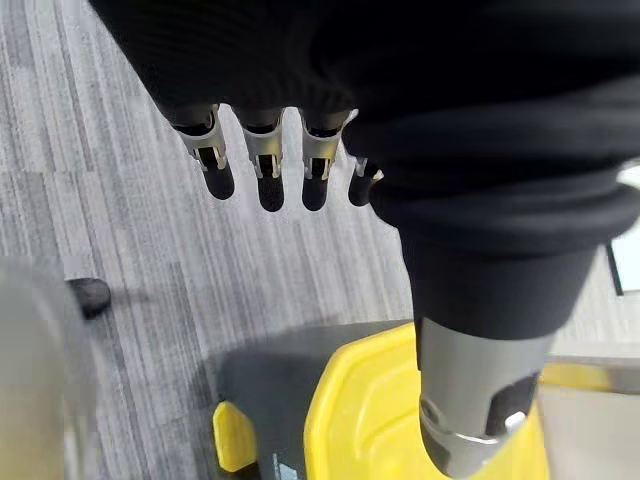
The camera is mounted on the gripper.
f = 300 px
1. How distant is pixel (501,197) from pixel (208,100), in centimeters? Round it.
8 centimetres
2. In terms of distance from the camera, does pixel (208,100) exceed pixel (42,52)? Return a boolean.
false
3. From where the camera stands, is pixel (84,143) or pixel (501,197) closer?
pixel (501,197)
